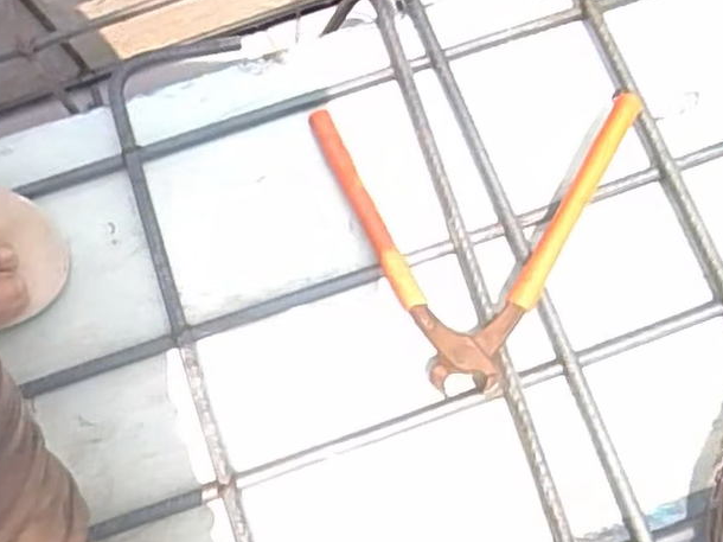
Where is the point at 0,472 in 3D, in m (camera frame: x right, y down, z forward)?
(-0.120, 0.067, 0.276)

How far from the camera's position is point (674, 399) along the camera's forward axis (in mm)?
525

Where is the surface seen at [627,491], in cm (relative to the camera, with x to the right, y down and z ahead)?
(15.7, 13.0, 49.4)

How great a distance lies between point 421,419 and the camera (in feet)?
1.70

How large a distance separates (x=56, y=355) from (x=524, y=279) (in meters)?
0.30

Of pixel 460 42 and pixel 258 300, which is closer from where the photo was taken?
pixel 258 300

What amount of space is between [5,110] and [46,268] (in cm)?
20.8

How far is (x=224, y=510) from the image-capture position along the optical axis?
52.1 cm

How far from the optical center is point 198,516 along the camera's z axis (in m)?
0.52

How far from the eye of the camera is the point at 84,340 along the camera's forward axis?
544 mm

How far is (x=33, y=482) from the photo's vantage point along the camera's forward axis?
29.5 cm

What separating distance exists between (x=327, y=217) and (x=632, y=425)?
23.7cm

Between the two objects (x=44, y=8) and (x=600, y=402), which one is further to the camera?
(x=44, y=8)

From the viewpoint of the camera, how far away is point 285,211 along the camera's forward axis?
57.0 centimetres

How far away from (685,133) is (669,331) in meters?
0.15

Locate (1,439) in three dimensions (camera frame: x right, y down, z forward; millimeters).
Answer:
(-121, 56, 279)

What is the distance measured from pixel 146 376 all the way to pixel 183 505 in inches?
3.44

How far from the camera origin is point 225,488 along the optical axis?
50.0 centimetres

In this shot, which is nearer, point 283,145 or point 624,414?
point 624,414

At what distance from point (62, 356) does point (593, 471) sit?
13.59 inches

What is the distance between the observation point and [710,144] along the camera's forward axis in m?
0.58
